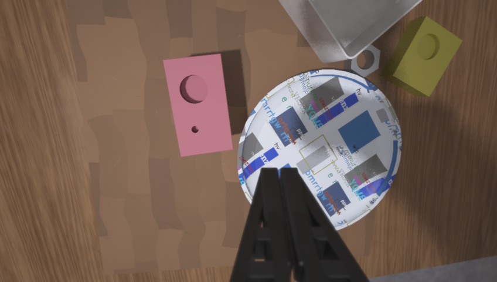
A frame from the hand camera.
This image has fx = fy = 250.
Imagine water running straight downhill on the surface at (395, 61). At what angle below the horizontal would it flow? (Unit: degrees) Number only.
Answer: 90
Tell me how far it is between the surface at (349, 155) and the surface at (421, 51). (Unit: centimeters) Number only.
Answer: 13.8
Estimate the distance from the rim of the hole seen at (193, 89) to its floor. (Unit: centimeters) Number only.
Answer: 1.2
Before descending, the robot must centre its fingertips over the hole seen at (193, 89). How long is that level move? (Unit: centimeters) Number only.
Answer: 4.9
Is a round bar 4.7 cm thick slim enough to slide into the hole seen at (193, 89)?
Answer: no
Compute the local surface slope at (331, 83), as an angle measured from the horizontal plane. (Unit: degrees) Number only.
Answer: 23
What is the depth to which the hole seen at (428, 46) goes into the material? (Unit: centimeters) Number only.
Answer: 0.6
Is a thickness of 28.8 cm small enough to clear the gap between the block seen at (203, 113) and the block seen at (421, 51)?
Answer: no
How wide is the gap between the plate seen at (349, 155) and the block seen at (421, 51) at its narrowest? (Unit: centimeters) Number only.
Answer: 1.9
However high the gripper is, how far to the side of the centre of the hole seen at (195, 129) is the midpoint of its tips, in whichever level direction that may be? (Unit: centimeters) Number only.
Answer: 4.2
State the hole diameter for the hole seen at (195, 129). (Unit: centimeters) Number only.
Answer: 0.6
